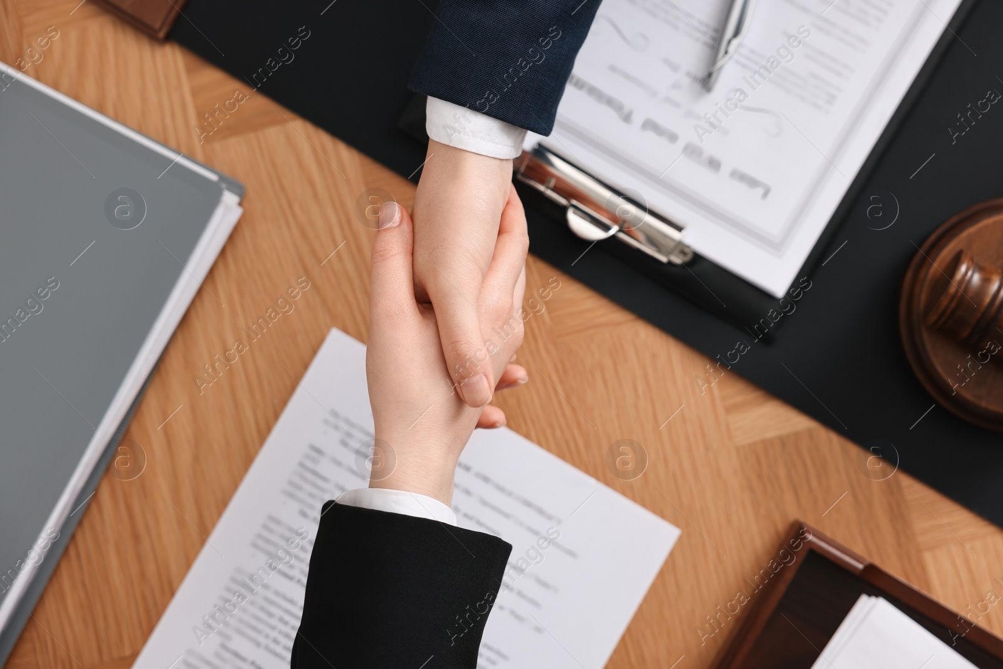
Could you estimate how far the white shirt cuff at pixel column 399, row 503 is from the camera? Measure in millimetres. around 423 millimetres
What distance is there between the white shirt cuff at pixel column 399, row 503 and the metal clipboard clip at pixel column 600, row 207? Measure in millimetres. around 224 millimetres
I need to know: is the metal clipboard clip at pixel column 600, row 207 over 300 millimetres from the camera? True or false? true
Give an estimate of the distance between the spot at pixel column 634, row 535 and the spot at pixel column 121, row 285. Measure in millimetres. around 382 millimetres
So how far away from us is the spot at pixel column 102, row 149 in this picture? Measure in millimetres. around 508 millimetres
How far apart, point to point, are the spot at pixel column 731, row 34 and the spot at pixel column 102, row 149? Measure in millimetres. around 426 millimetres
